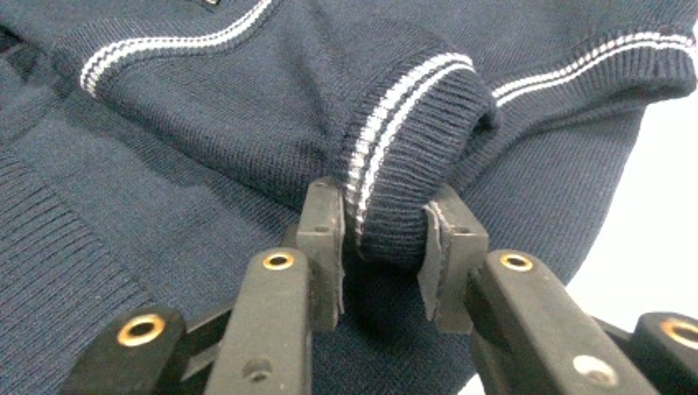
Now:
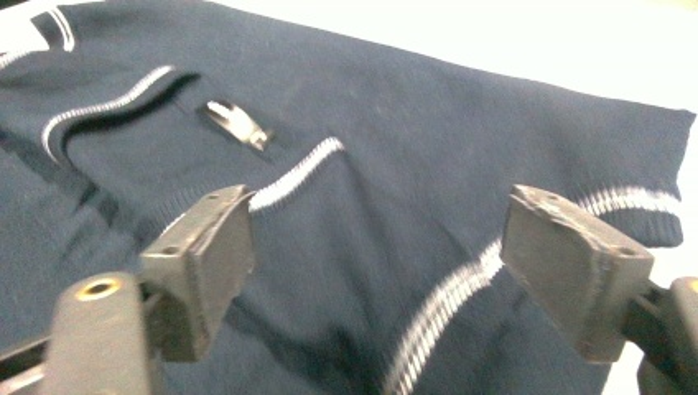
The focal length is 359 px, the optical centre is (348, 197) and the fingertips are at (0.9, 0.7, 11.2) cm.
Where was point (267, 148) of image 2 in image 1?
[220, 2]
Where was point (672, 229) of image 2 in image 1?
[685, 68]
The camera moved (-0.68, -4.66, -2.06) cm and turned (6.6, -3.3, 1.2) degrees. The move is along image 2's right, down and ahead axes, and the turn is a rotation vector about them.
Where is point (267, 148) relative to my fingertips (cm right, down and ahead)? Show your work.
Same point in image 1: (220, 2)
Lens distortion: small
Corrected for the turn = (220, 2) rotated by (-6.6, 3.3, -1.2) degrees = (245, 58)
Disparity in y = 58 − 148 = -90 px
Pixels from centre = 58 − 197 = -139 px
Depth = (focal length × move down − pixels from centre × move ahead) / disparity = (359 × (-4.66) − (-139) × (-2.06)) / (-90) = (-1672.94 − 286.34) / (-90) = -1959.28 / (-90) = 21.8 cm
Right of the camera = (x − centre x) × depth / focal length = (267 − 348) × 21.8 / 359 = -4.9 cm
Down from the camera = (y − centre y) × depth / focal length = (148 − 197) × 21.8 / 359 = -3.0 cm
From the fingertips = (right, down, depth) − fingertips = (-4.9, -3.0, 21.8) − (0.9, 0.7, 11.2) = (-5.8, -3.7, 10.6) cm
If I closed now, would that point be between the fingertips? no
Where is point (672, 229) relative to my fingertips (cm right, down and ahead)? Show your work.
Same point in image 1: (685, 68)
Lens distortion: small
Corrected for the turn = (685, 68) rotated by (-6.6, 3.3, -1.2) degrees = (710, 100)
Disparity in y = 100 − 229 = -129 px
Pixels from centre = 100 − 197 = -97 px
Depth = (focal length × move down − pixels from centre × move ahead) / disparity = (359 × (-4.66) − (-97) × (-2.06)) / (-129) = (-1672.94 − 199.82) / (-129) = -1872.76 / (-129) = 14.5 cm
Right of the camera = (x − centre x) × depth / focal length = (672 − 348) × 14.5 / 359 = 13.1 cm
Down from the camera = (y − centre y) × depth / focal length = (229 − 197) × 14.5 / 359 = 1.3 cm
From the fingertips = (right, down, depth) − fingertips = (13.1, 1.3, 14.5) − (0.9, 0.7, 11.2) = (12.2, 0.6, 3.3) cm
If I closed now, would that point be between the fingertips? no
